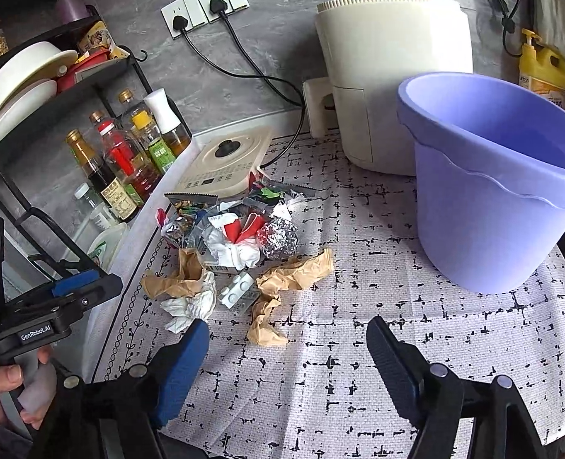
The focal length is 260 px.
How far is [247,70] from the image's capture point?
0.459m

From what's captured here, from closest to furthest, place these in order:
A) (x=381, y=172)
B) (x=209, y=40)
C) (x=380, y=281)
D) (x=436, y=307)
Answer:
(x=436, y=307), (x=380, y=281), (x=381, y=172), (x=209, y=40)

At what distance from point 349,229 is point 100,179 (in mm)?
496

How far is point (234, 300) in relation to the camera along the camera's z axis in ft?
0.849

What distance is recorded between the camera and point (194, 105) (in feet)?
1.753

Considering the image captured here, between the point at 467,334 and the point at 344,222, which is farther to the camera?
the point at 344,222

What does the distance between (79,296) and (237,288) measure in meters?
0.162

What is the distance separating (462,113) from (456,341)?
23.4 cm

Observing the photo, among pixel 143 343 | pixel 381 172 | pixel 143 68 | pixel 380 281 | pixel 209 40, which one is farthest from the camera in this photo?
pixel 143 68

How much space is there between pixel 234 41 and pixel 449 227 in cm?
50.7

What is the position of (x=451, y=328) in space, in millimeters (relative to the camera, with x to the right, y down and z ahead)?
(155, 87, 183)

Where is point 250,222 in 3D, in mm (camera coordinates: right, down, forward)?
(-37, -8, 289)

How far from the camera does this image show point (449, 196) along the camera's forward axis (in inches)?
5.98

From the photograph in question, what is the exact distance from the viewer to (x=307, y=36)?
1.270 ft

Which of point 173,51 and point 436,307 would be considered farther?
point 173,51

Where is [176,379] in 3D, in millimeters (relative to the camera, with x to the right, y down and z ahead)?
(-38, 53, 74)

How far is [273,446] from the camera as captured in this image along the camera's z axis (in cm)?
15.8

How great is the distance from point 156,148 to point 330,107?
369 mm

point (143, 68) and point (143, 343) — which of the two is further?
point (143, 68)

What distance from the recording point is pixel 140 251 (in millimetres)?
406

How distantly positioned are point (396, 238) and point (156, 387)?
0.897ft

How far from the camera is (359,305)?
0.232 m

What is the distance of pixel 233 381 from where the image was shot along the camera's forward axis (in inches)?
8.38
